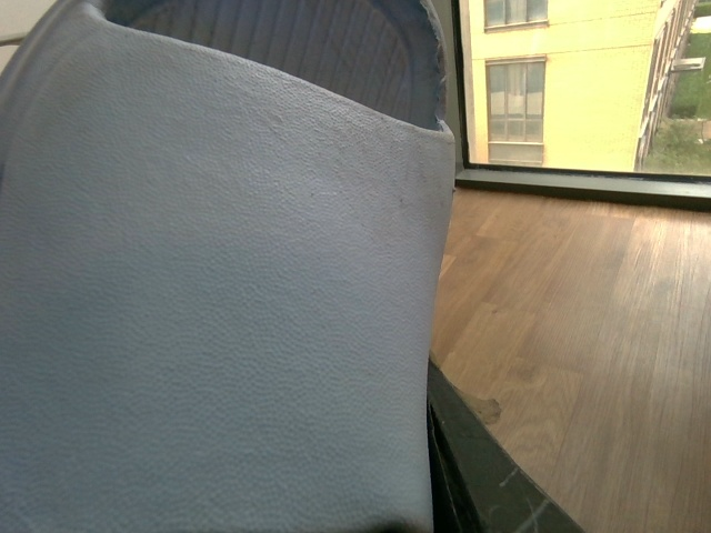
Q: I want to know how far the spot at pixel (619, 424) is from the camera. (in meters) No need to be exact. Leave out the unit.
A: 0.63
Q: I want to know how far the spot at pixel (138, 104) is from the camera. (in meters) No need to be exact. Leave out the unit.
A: 0.07
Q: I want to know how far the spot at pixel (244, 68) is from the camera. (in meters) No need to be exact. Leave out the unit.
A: 0.07
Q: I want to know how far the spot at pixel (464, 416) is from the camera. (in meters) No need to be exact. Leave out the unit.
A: 0.07
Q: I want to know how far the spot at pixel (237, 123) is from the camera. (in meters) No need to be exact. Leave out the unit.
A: 0.07
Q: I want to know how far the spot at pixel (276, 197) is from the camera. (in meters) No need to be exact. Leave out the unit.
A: 0.07
